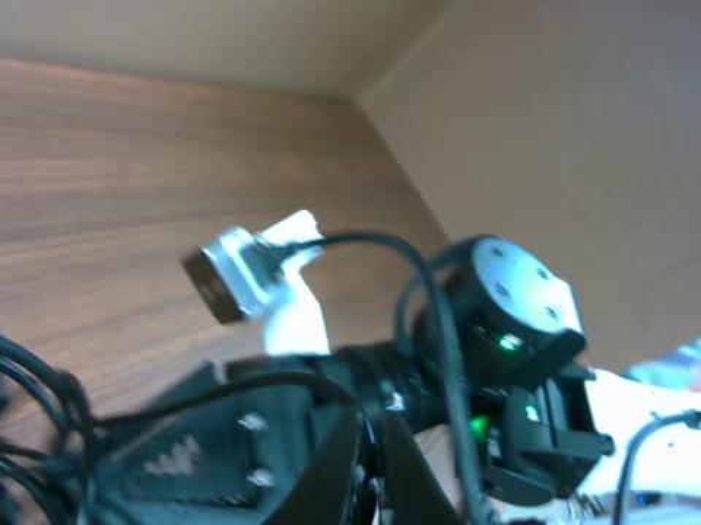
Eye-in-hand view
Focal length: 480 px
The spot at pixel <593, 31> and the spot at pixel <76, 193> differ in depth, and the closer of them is the spot at pixel <76, 193>.
